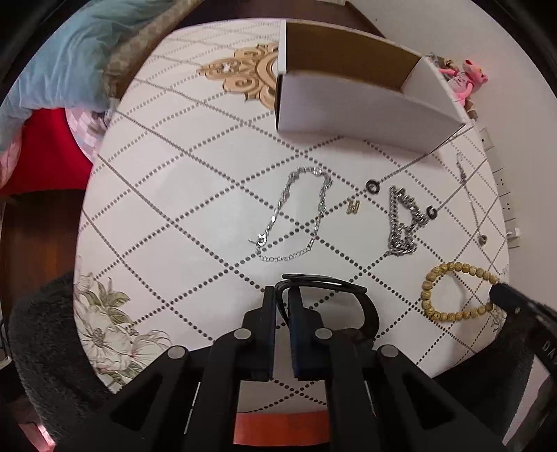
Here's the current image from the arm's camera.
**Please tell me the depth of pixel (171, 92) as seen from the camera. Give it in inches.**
7.5 in

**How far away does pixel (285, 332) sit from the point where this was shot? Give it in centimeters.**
15.2 cm

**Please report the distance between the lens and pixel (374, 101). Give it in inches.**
5.2 in

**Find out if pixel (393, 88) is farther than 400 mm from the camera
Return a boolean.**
False

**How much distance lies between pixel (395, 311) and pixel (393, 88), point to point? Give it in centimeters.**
28.1 cm

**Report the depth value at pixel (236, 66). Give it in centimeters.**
20.2 cm

